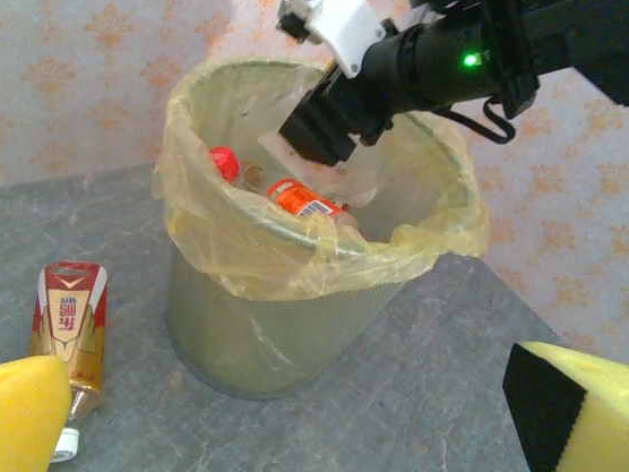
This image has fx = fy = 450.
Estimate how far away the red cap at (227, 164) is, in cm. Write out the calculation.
Physical size ≈ 2.7 cm
Edges: (217, 146), (236, 178)
Apparent size = sqrt((236 - 217)^2 + (178 - 146)^2) = 37 px
Depth = focal length * physical size / apparent size = 450 * 2.7 / 37 = 32.8 cm
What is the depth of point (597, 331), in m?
0.70
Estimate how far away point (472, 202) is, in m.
0.36
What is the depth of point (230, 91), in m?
0.43
